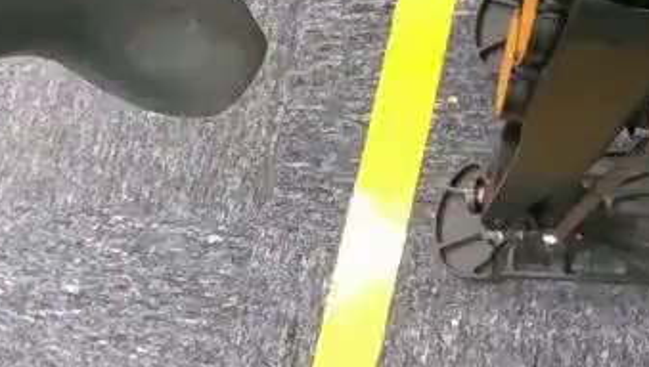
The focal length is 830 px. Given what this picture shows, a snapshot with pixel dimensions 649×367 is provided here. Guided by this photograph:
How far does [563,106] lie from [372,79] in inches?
14.15

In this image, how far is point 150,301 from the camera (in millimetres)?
758

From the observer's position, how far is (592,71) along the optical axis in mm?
339

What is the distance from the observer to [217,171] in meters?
0.773

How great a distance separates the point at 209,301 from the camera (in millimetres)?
727

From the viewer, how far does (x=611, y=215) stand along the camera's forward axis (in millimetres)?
578

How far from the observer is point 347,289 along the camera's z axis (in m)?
0.665

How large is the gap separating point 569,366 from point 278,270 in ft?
0.827

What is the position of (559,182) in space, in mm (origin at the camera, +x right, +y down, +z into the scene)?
(132, 1, 484)

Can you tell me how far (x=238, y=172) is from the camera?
761 mm

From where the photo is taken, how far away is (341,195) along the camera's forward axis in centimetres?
69.8

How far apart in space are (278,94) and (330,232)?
15.0 centimetres

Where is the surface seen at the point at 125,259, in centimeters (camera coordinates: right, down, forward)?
(-19.4, 7.4, 79.1)

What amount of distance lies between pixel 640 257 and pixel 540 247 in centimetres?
6.5

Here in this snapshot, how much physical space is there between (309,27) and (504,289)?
311 millimetres

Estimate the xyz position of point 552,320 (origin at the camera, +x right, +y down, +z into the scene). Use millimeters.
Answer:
(157, 96, 581)

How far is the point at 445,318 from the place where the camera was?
2.030 feet
